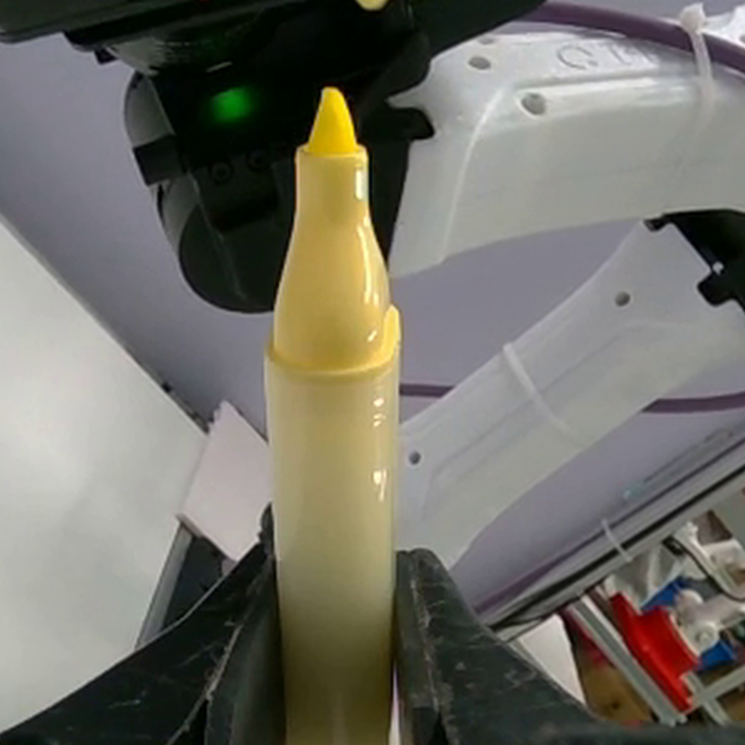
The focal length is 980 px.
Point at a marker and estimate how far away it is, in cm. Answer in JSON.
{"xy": [337, 327], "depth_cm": 10.2}
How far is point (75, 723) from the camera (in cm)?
8.0
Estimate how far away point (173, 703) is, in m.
0.085
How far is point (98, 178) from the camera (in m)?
0.718
